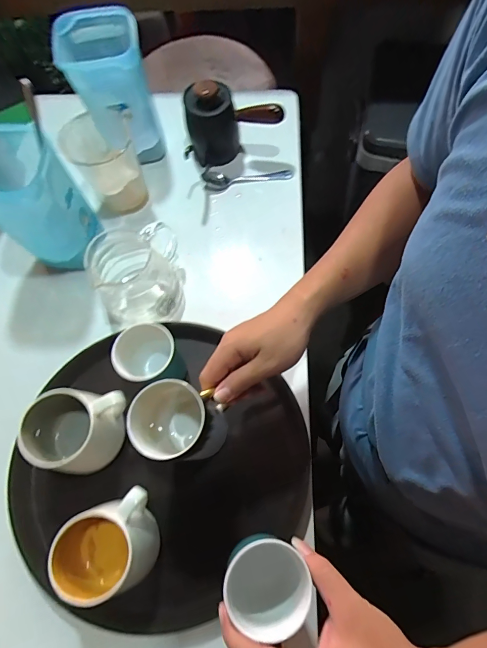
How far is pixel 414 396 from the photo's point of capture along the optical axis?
11.15 inches

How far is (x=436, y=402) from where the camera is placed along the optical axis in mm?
258

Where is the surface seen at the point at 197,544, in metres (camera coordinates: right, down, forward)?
(-0.051, 0.253, 0.381)

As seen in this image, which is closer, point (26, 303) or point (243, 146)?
point (26, 303)

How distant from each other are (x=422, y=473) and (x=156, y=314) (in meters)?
0.37

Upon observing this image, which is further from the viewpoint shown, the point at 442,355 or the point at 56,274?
the point at 56,274

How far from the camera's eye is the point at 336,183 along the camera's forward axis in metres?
1.00

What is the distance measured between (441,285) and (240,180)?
16.82 inches

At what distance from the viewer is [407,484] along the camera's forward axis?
29.4 cm

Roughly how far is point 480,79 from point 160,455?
0.34 m

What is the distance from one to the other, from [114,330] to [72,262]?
11.2 centimetres

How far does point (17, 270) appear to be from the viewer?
1.838ft

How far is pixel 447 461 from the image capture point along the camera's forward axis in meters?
0.26

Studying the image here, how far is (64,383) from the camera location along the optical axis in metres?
0.47

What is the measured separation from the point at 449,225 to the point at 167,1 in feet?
1.99

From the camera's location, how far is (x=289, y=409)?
43.8 cm

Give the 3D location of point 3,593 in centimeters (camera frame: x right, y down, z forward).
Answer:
(-34.4, 39.4, 50.1)

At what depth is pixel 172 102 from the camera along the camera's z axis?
0.67 m

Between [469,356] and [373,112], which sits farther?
[373,112]

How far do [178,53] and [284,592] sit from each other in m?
1.20

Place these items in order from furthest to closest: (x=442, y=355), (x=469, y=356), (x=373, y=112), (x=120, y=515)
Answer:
1. (x=373, y=112)
2. (x=120, y=515)
3. (x=442, y=355)
4. (x=469, y=356)

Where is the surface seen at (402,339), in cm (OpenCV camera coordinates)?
(13.8, 1.6, 29.5)

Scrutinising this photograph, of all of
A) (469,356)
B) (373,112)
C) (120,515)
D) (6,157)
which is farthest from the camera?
(373,112)
